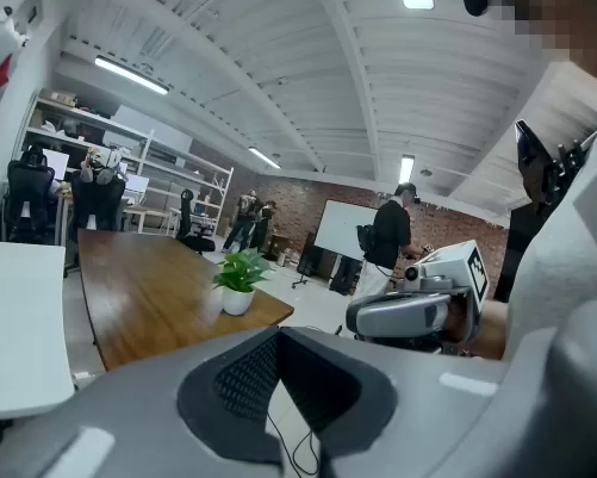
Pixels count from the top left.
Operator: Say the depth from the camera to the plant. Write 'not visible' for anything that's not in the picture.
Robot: 0.48 m
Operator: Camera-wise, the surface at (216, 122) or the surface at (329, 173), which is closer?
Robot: the surface at (216, 122)
